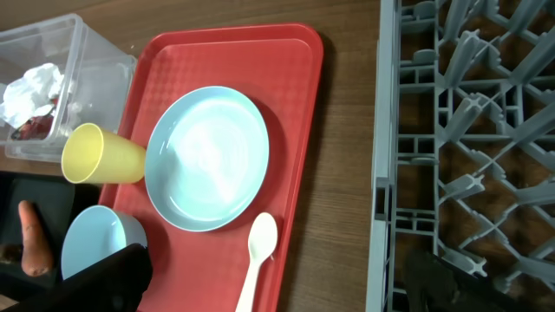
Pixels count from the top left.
In the end effector's frame, what is the left/right and up/down move toward the red tray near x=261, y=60? Answer: Left 0.020 metres, then up 0.031 metres
How far should you strafe to line up with the plate near x=209, y=143? Answer: Left 0.088 metres
Camera view: the yellow cup left or right of the gripper? Answer: Left
Project the fingertip-to-plate near x=209, y=143 vector onto the approach axis: how long is it? Answer: 0.273 metres
